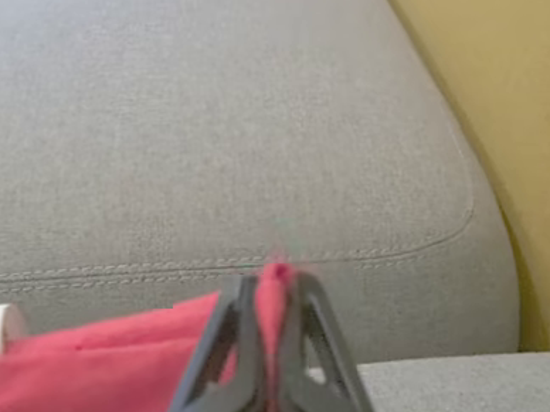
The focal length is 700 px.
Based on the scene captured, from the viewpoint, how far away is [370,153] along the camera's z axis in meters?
0.44

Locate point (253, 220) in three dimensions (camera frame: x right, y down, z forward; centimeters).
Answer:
(-1.3, 0.8, 39.3)

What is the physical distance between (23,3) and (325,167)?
343mm

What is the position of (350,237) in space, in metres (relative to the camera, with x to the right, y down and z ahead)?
(0.043, 0.018, 0.394)

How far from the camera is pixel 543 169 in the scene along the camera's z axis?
16.38 inches

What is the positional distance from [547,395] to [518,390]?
0.01 m

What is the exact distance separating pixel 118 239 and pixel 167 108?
0.12 m

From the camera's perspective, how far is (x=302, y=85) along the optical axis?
19.62 inches

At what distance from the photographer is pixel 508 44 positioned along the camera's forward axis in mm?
458

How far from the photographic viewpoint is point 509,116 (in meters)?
0.46

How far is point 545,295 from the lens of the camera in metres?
0.43

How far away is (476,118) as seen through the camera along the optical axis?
0.51 m

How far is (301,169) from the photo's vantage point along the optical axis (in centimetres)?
42.0

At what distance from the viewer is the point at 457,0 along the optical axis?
54.9 centimetres

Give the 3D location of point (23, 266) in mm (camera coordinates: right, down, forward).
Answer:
(-137, 33, 376)

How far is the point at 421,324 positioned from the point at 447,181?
0.09 meters
